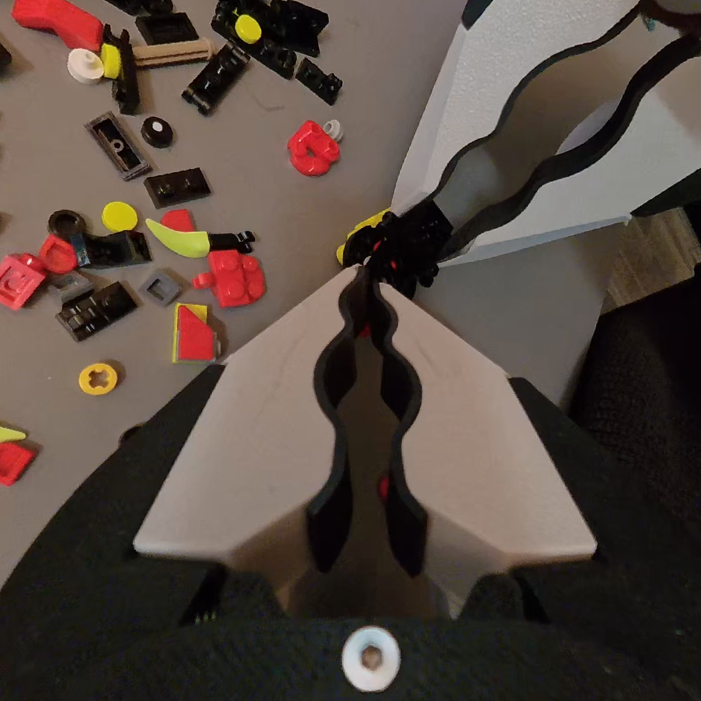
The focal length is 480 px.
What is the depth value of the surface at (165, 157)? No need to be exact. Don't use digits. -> five inches
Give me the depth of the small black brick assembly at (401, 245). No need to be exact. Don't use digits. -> six inches
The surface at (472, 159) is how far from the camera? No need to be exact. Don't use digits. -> nine inches
